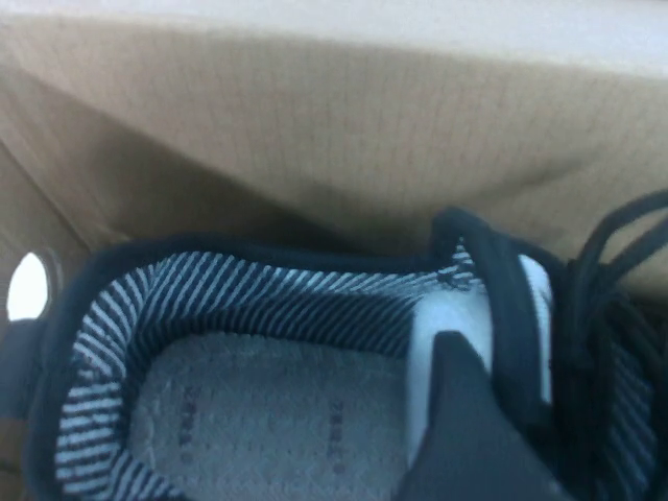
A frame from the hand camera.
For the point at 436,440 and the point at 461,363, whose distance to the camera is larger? The point at 461,363
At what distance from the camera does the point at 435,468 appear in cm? About 7 cm
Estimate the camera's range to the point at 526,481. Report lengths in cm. About 7 cm
